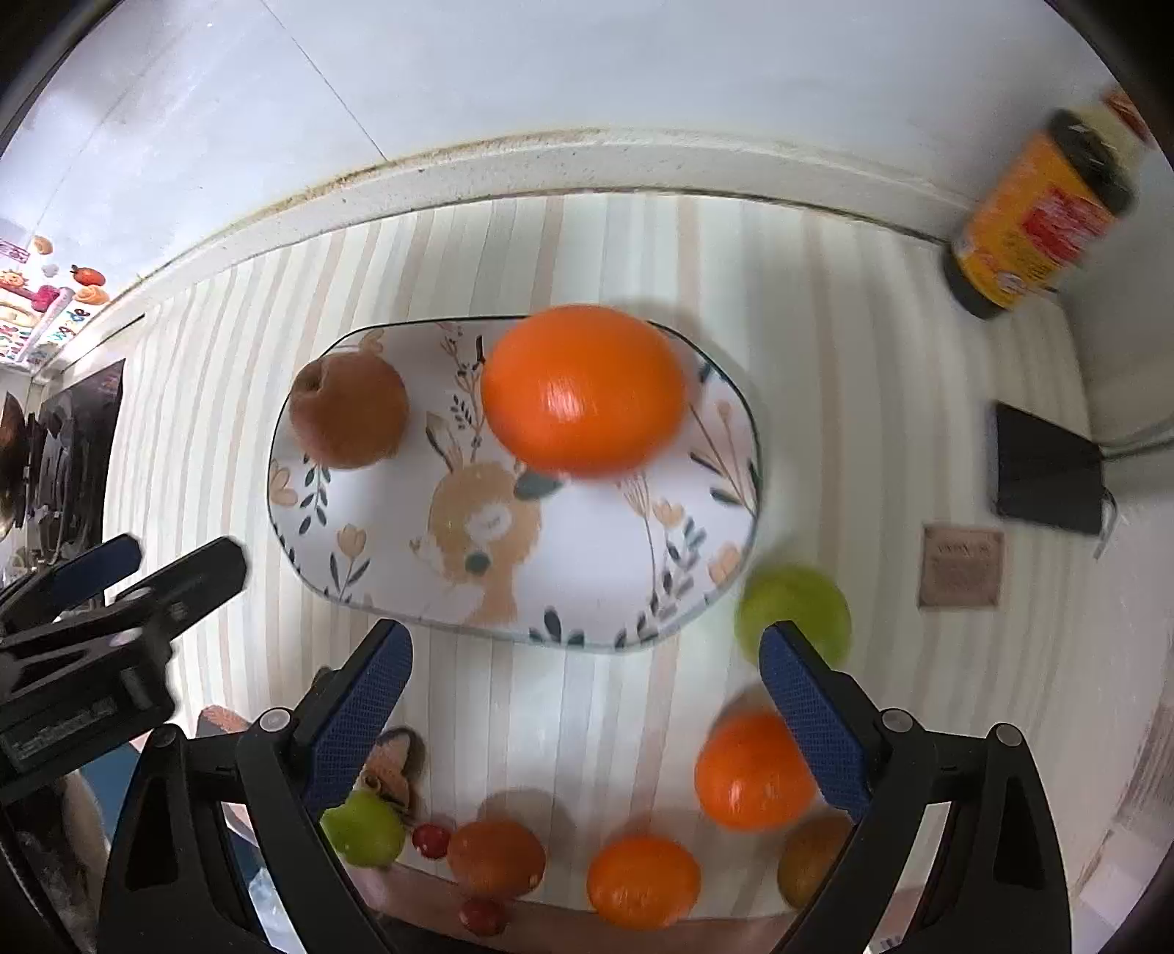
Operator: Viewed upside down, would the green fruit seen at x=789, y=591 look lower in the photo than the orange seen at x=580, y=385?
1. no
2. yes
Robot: 1.
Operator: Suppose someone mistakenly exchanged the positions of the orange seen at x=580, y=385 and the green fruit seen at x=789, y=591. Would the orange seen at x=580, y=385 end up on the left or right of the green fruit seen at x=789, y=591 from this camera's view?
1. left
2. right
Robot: 2.
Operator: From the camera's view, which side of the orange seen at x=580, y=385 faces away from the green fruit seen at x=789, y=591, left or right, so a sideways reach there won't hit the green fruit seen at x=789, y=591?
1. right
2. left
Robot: 2.
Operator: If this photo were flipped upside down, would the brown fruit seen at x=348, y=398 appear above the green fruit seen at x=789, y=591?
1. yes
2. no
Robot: 2.
